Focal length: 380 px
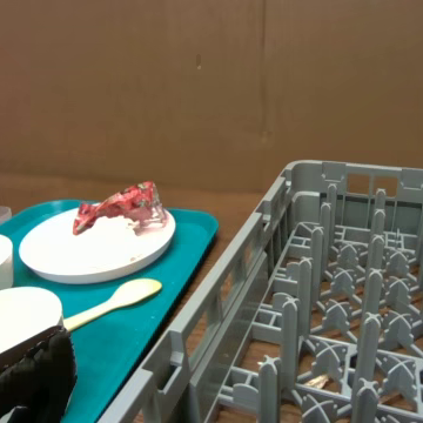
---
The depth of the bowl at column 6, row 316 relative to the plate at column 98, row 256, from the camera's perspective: closer.
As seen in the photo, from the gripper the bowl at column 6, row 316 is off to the left.
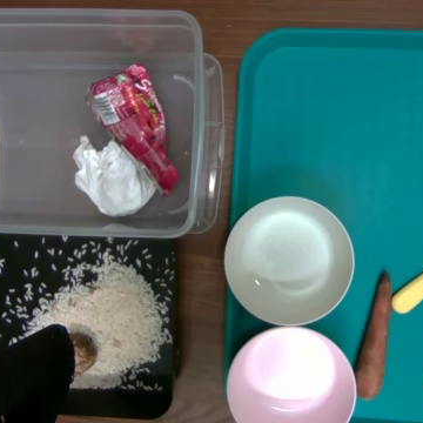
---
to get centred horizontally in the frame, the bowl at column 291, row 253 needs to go left.
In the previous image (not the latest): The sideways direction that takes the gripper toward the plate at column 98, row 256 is left.
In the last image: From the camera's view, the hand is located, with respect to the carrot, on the left.
